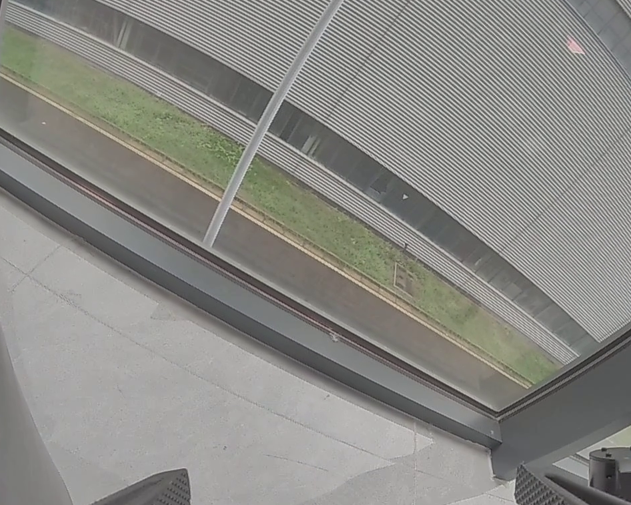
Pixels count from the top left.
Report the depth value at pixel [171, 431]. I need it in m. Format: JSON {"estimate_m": 0.425}
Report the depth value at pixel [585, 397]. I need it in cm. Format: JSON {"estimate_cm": 54.3}
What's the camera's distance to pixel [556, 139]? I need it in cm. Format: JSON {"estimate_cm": 47.6}
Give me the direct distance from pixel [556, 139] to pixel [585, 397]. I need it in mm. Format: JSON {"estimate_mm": 513}
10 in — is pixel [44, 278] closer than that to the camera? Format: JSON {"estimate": false}
